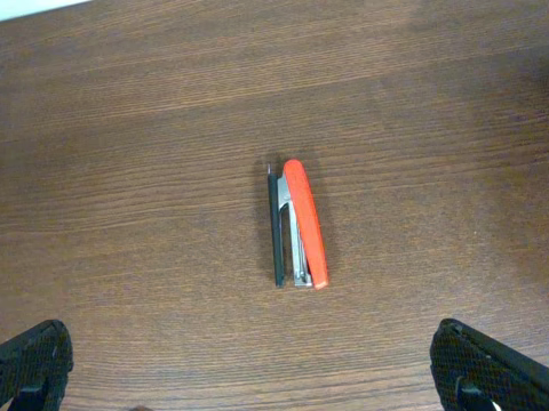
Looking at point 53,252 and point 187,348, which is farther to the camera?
point 53,252

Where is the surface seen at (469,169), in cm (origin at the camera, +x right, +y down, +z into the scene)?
(15.8, -2.9, 30.9)

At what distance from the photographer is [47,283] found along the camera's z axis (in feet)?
1.079

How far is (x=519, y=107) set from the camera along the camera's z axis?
0.315 m

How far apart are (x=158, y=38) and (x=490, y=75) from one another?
31.0 centimetres

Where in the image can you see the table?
(117, 171)

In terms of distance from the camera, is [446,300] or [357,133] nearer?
[446,300]

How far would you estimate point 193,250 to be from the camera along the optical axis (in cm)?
32.0

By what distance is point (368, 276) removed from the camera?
300 mm

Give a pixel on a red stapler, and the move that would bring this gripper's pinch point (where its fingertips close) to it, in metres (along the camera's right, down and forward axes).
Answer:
(305, 223), offset (0.030, -0.020, 0.197)

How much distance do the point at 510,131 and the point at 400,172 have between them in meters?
0.094

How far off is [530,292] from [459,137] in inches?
5.15

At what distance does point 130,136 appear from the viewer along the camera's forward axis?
35.0 centimetres

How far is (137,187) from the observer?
338 millimetres

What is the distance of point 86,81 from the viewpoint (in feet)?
1.213

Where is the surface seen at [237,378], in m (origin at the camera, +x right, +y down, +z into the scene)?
(-0.030, 0.139, 0.295)

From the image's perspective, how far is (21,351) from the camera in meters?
0.073

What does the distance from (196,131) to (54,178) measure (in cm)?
14.8

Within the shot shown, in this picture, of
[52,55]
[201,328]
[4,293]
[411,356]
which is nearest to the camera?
[411,356]
